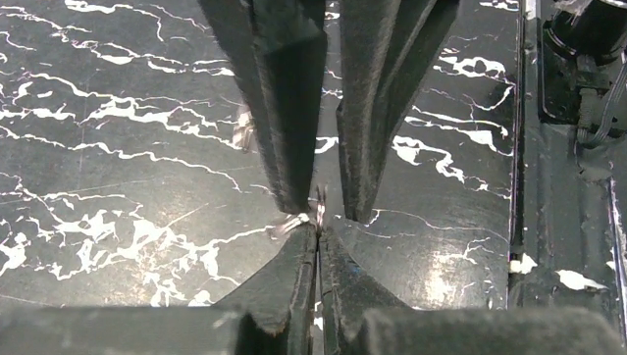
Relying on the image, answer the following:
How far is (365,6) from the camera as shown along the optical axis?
0.301ft

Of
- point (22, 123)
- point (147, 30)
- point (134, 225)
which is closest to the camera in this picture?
point (134, 225)

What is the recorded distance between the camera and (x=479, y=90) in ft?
1.158

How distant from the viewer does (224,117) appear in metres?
0.340

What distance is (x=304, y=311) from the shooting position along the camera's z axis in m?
0.078

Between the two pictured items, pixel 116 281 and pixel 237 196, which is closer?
pixel 116 281

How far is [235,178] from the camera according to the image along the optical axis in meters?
0.309

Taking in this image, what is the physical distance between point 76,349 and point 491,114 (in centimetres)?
35.5

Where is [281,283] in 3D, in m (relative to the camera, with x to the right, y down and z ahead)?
(-0.007, 0.023, 0.090)

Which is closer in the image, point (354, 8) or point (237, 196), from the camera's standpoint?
point (354, 8)

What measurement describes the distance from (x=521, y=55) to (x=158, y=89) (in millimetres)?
318

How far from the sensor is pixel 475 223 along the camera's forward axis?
0.290 m

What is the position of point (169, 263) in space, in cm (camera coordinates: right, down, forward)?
(-9.3, 5.6, 27.7)

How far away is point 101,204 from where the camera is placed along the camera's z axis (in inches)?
11.77

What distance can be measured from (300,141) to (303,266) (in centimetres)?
4.0

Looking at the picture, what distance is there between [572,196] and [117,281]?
321 mm

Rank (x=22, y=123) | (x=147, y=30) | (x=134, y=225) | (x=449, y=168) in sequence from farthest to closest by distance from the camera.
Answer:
(x=147, y=30) > (x=22, y=123) > (x=449, y=168) > (x=134, y=225)

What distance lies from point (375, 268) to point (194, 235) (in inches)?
4.80

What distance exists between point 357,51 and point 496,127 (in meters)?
0.272

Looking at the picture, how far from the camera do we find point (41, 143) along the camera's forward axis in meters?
0.326

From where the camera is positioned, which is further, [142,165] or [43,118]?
[43,118]

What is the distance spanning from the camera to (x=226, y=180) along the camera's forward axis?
30.9 centimetres

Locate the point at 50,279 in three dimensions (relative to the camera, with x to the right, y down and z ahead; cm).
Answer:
(-16.8, 6.5, 27.1)
